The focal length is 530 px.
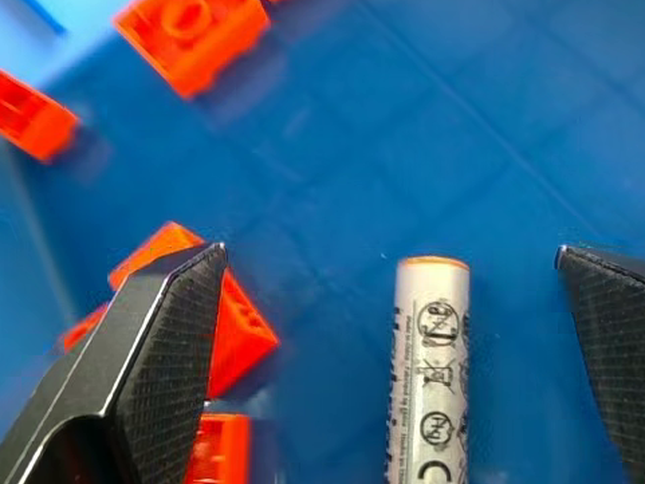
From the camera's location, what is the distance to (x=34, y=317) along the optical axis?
127mm

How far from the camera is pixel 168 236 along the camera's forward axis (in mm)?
102

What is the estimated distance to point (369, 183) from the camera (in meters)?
0.124

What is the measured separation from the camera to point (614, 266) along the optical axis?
8.4 cm

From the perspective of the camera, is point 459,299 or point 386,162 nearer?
point 459,299

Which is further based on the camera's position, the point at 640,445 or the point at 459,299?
the point at 459,299

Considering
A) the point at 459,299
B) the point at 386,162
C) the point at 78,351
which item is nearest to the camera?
the point at 78,351

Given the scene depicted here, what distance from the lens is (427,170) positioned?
121mm

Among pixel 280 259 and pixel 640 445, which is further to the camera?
pixel 280 259

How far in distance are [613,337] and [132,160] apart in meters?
0.119

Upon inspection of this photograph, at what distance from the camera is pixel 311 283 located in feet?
0.389

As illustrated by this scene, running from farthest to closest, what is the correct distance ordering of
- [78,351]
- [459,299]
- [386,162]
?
[386,162] > [459,299] > [78,351]

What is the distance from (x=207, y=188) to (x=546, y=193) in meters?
0.080

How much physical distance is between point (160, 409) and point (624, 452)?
2.64 inches

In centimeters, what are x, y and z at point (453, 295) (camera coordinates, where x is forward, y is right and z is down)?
(9.7, 2.4, 1.0)

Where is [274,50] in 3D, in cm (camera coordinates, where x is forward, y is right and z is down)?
(14.3, -1.3, -5.3)

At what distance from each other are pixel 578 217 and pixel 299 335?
6.3 cm

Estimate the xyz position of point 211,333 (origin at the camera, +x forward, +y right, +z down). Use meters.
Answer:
(0.093, -0.020, 0.016)

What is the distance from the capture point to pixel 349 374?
111 mm

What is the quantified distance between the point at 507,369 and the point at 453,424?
0.020 m

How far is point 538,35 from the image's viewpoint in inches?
4.95

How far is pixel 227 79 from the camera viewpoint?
143mm

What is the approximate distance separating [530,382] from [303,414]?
4.5 cm
